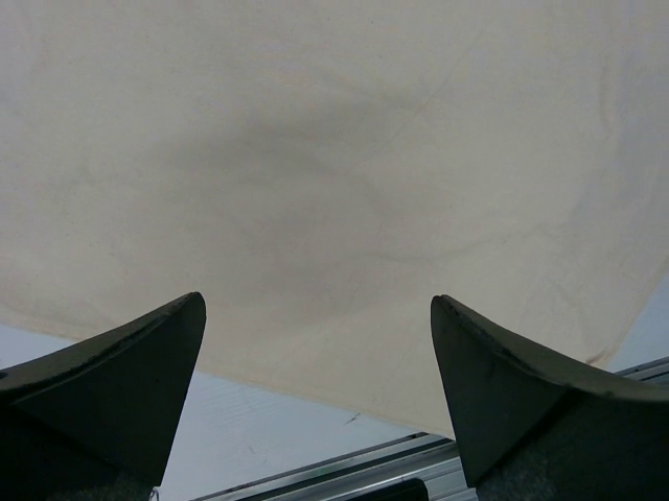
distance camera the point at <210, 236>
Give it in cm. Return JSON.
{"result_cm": 28.8}
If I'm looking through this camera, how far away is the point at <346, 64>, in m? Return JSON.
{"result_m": 0.271}
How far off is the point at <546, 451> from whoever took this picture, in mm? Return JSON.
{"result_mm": 70}
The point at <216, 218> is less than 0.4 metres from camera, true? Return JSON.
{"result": true}
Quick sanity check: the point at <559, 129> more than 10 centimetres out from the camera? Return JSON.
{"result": true}
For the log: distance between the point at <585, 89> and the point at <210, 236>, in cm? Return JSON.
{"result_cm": 29.9}
